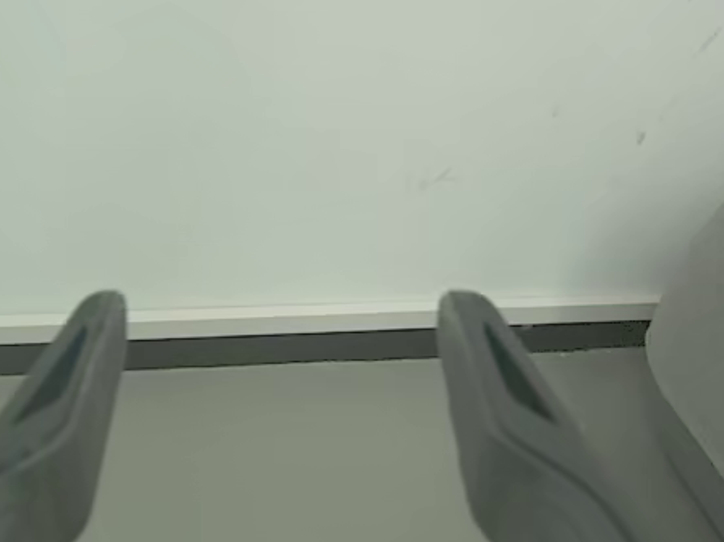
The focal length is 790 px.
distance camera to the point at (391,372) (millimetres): 793
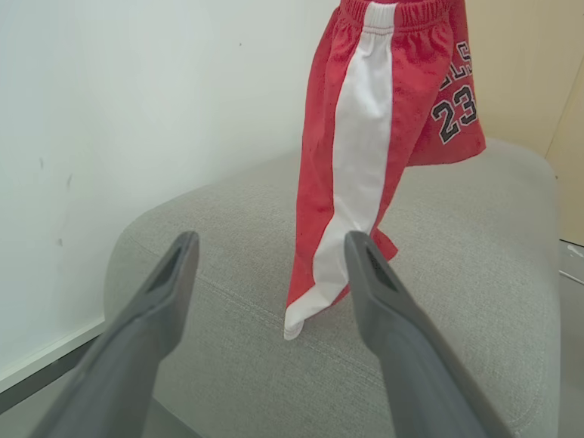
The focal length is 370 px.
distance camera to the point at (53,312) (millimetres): 571
